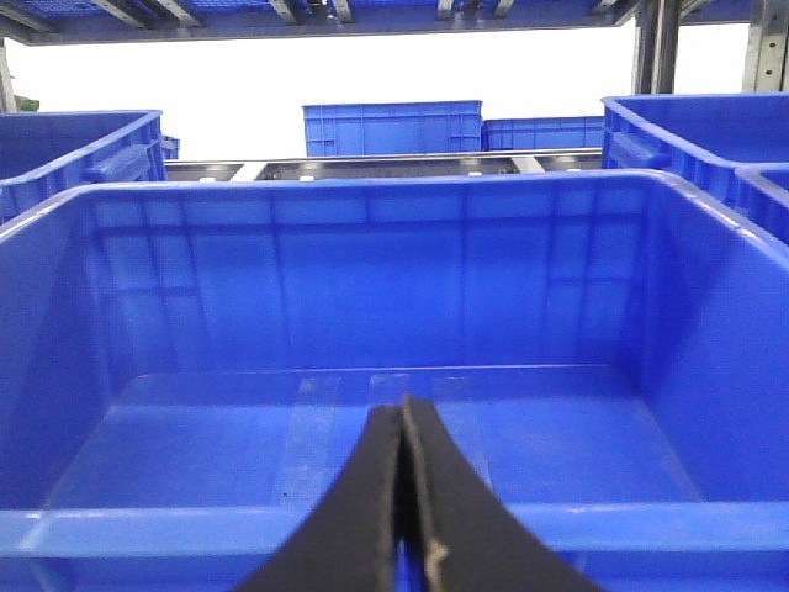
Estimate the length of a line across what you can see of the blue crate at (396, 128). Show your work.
True size ≈ 37.8 cm
Edge pixels: (306, 131), (481, 126)
Size in the image = sqrt((481 - 306)^2 + (131 - 126)^2) = 175 px
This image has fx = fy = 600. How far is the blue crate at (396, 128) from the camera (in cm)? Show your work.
Depth = focal length * true size / size in the image = 600 * 37.8 / 175 = 129.6 cm
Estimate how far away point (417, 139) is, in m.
1.310
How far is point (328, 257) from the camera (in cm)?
44.0
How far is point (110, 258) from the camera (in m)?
0.441
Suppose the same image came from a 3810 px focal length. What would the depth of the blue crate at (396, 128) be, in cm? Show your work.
Depth = focal length * true size / size in the image = 3810 * 37.8 / 175 = 823.0 cm
